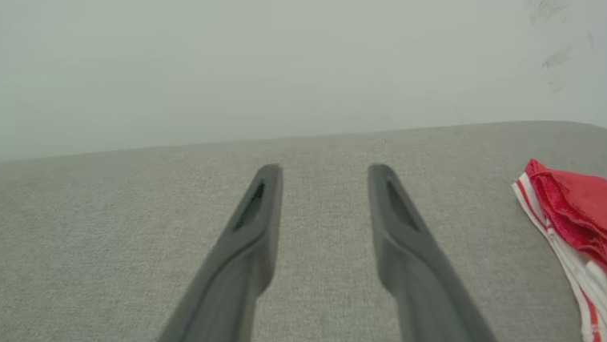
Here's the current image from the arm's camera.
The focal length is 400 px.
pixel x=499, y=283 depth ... 25.1cm
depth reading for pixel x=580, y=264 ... 24.0cm
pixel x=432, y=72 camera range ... 62.6cm
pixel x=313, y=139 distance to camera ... 48.7cm
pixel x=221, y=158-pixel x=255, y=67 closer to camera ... pixel x=221, y=158
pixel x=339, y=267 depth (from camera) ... 27.6cm
